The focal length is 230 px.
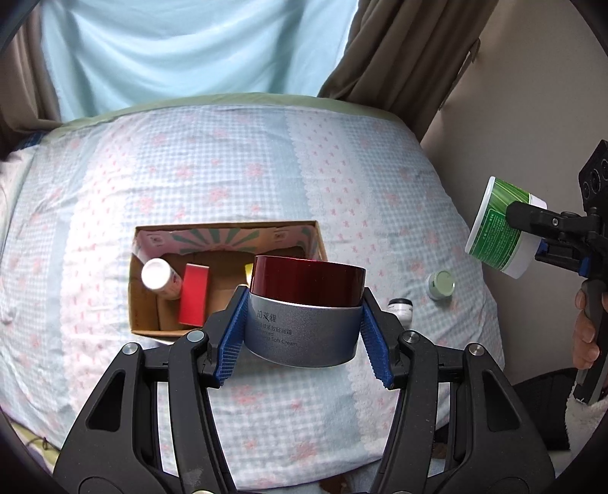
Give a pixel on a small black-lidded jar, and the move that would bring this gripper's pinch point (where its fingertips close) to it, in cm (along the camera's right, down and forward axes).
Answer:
(401, 307), offset (19.2, 11.4, 28.8)

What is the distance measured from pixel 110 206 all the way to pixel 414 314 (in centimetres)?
74.4

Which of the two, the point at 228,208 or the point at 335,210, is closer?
the point at 228,208

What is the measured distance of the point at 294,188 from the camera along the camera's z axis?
537 mm

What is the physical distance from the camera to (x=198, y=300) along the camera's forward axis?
1.132 feet

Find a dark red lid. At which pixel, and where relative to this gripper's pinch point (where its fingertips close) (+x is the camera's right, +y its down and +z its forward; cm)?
[307,282], offset (0.2, -1.6, -4.2)

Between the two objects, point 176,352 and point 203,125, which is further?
point 203,125

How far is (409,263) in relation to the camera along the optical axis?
0.52 meters

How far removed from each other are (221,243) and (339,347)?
1.163 feet

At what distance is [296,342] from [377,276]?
0.44m

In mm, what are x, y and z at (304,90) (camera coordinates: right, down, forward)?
(2, -646, 926)

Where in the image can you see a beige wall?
[532,95]

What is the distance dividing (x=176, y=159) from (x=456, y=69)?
1.01 meters

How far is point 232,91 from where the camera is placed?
84.2 centimetres

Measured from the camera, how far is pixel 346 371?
0.38 meters

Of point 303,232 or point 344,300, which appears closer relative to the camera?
point 344,300

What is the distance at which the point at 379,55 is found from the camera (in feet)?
1.92

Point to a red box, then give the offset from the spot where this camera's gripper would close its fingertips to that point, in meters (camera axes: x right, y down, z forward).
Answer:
(193, 294), offset (-0.181, 0.067, 0.215)

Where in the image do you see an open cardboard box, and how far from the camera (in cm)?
(144, 307), 29.8 cm

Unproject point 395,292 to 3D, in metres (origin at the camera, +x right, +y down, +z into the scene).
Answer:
(0.202, 0.131, 0.480)

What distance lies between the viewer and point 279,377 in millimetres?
351

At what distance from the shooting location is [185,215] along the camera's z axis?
17.53 inches

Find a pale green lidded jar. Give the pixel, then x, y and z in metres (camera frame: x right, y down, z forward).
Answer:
(440, 285), at (0.316, 0.121, 0.464)
